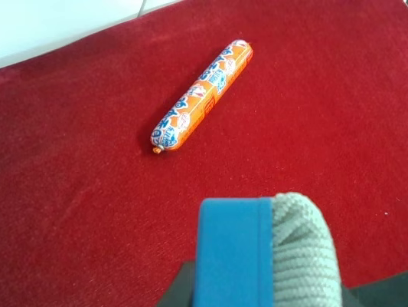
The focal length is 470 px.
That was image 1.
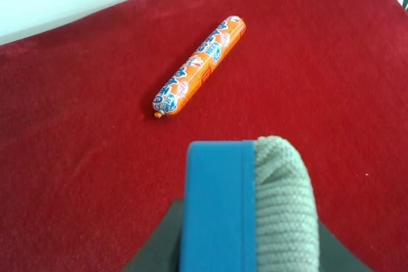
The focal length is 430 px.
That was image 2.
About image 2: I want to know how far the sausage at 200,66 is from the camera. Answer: about 454 millimetres
